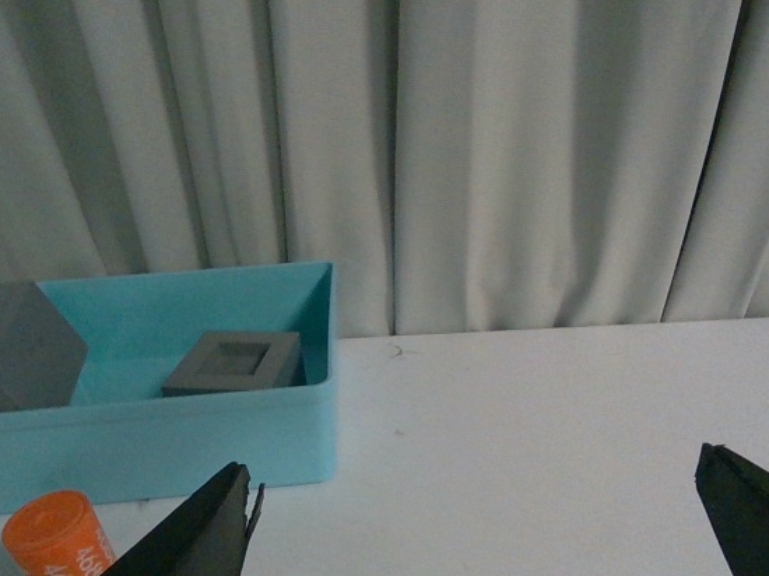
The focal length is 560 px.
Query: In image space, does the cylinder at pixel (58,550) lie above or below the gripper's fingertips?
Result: Below
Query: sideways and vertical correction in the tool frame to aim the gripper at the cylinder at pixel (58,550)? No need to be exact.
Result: Left: 21 centimeters; down: 19 centimeters
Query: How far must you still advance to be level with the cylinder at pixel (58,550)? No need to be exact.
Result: 13 centimeters
